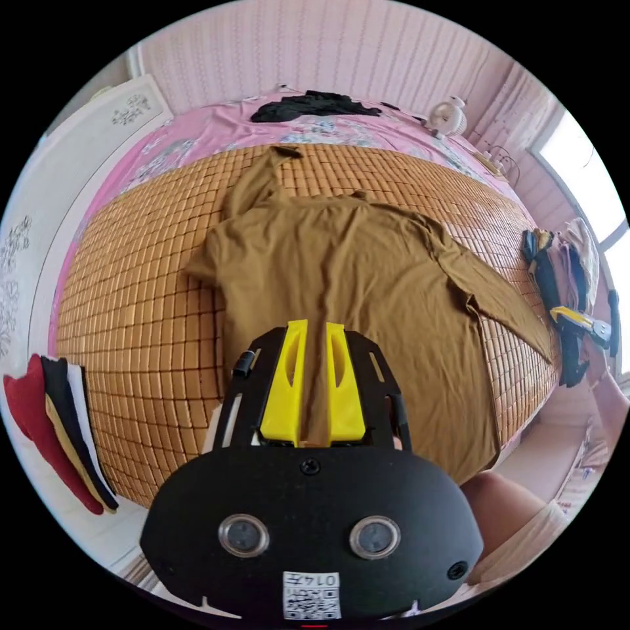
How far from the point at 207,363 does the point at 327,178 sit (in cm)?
47.8

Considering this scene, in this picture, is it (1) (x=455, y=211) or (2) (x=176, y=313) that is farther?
(1) (x=455, y=211)

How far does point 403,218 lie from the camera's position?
0.347 m

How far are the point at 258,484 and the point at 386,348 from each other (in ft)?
0.875

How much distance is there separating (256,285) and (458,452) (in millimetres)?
480

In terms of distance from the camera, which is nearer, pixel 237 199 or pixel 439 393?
pixel 439 393

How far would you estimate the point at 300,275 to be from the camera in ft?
0.954

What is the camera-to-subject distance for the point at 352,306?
28.7cm

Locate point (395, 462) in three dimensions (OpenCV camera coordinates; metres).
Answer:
(0.025, 0.045, 0.046)

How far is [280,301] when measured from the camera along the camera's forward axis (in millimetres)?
278

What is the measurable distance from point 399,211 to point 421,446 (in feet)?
1.546

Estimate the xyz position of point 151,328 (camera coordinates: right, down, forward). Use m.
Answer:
(-0.299, 0.011, 0.253)

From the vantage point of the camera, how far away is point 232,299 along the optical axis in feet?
0.868

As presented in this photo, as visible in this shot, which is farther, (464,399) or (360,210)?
(360,210)

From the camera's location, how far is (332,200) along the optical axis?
1.110ft

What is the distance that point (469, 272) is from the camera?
0.348 metres

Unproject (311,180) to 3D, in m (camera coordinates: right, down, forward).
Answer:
(-0.013, -0.341, 0.367)

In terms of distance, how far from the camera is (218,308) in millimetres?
272

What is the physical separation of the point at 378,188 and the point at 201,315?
488 mm

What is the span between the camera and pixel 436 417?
0.832 feet

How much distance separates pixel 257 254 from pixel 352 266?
162 millimetres
